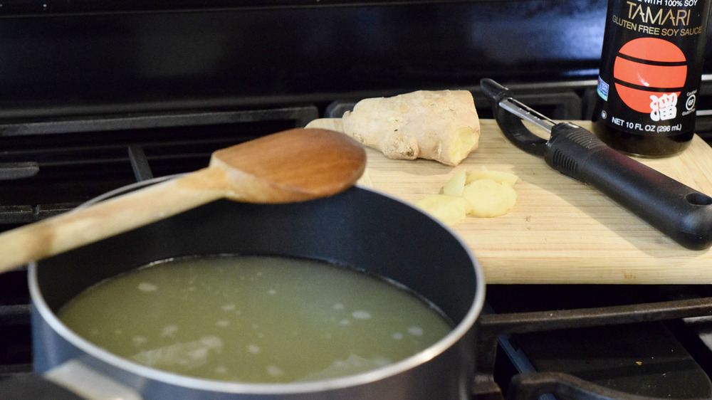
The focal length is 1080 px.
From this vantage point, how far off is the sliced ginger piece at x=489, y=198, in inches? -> around 21 in
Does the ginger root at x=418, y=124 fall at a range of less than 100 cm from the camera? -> yes
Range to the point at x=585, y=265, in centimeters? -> around 52 cm
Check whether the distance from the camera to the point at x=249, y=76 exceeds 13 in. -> yes
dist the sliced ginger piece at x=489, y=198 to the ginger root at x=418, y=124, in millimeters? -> around 73 mm
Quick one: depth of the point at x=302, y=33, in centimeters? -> around 63 cm
